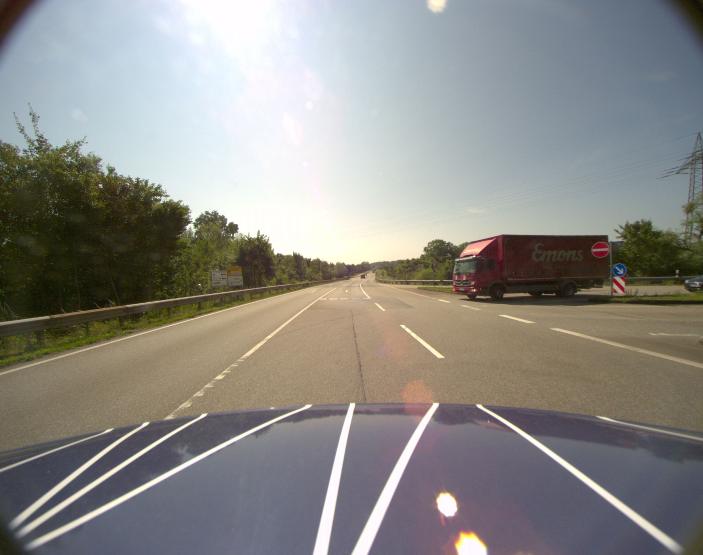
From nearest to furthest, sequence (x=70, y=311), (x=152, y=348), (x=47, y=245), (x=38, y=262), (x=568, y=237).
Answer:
(x=152, y=348) < (x=38, y=262) < (x=47, y=245) < (x=70, y=311) < (x=568, y=237)

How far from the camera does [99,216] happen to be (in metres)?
10.2

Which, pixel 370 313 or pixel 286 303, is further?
pixel 286 303

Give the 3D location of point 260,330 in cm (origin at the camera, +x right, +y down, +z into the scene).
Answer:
(-288, 156, 770)

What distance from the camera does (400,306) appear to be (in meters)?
12.8

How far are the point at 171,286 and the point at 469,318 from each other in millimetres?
18032

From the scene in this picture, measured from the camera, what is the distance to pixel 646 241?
99.4 feet

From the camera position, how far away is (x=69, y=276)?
12.2 metres

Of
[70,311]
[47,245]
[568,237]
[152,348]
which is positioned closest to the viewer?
[152,348]

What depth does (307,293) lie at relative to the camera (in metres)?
23.1

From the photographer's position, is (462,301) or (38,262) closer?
(38,262)

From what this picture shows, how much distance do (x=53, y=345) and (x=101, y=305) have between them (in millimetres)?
10719

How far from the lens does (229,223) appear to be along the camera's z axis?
243ft

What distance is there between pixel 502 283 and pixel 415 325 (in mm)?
8437

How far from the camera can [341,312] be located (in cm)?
1132

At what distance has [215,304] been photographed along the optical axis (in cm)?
1329

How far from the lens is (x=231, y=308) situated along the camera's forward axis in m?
12.8

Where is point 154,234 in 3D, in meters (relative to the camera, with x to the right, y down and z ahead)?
(-10.79, -2.50, 13.45)

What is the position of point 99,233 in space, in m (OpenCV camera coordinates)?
(-11.28, -2.07, 10.98)

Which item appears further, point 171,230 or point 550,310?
point 171,230

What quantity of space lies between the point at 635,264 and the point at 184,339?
46.3 metres

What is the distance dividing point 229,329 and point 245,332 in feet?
2.94

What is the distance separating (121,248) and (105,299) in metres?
2.75
